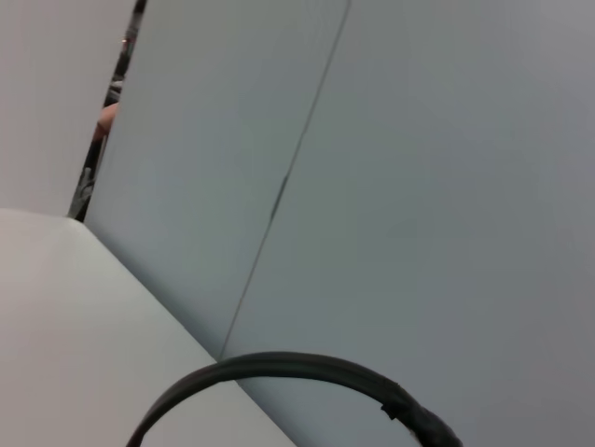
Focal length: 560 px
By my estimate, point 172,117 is 0.715 m from the camera.
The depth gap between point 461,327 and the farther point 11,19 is 0.272 m.
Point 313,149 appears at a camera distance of 0.530 m.
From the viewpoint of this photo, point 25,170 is 0.762 m away.
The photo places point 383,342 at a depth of 0.452 m.
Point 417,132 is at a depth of 0.448 m.
